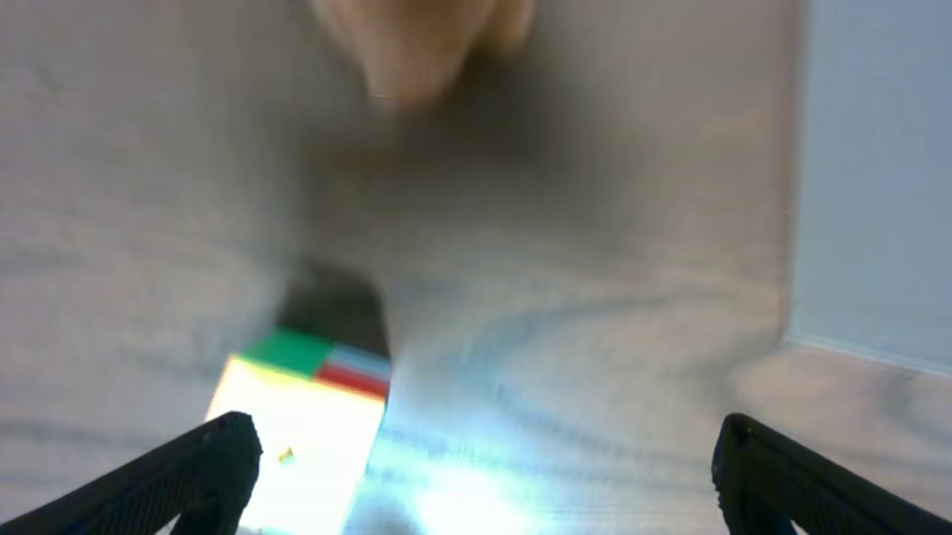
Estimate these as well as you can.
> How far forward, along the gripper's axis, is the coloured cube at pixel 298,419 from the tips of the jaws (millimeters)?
44 mm.
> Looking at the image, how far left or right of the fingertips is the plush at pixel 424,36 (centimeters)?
1.7 cm left.
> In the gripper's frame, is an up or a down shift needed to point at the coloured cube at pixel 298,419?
Down.
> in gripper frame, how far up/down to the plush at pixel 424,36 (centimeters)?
7.1 cm up.
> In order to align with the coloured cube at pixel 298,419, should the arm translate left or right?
Left.
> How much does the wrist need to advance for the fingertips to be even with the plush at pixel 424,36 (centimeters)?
10.8 cm.
